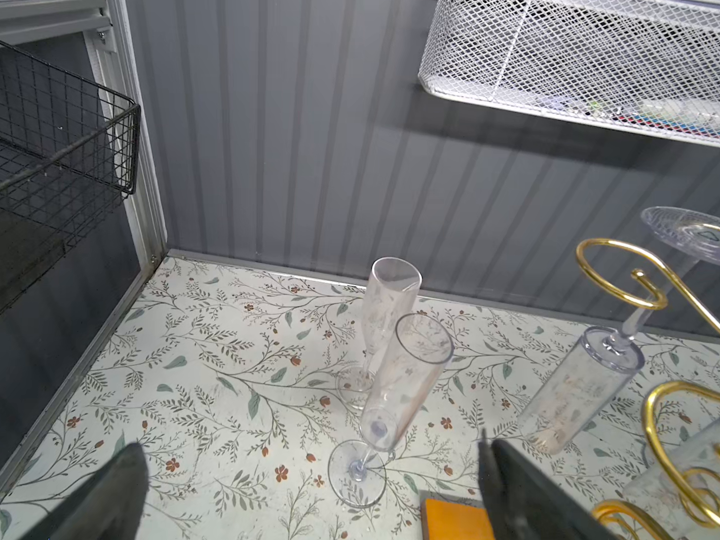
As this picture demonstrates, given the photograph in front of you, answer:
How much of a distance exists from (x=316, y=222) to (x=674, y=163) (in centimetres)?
55.9

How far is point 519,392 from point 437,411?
0.15 m

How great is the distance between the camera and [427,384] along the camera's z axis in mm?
273

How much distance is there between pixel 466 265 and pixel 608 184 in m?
0.24

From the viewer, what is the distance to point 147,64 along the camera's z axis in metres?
0.46

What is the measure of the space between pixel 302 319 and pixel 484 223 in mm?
358

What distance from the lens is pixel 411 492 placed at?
1.382ft

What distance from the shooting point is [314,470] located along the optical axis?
0.41 m

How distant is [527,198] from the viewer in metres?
0.61

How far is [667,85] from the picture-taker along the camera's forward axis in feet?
1.43

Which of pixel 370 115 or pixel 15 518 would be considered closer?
pixel 15 518

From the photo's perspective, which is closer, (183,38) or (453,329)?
(183,38)

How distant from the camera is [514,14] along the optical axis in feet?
1.14

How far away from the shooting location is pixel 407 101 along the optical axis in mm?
510

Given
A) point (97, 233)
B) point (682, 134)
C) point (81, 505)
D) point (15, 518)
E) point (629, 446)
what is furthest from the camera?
point (629, 446)

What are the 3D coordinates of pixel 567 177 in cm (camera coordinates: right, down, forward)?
(32.5, -13.8, 59.0)

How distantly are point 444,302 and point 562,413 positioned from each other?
33.5cm

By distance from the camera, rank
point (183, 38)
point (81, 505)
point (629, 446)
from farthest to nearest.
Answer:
point (629, 446)
point (183, 38)
point (81, 505)

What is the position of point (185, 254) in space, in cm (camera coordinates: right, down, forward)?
(-35.2, -3.0, 64.3)

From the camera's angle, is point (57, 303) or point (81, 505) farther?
point (57, 303)

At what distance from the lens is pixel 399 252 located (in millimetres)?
677

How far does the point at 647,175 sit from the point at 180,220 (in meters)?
0.79

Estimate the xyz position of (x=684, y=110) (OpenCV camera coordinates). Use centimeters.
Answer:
(37.0, -17.4, 44.6)
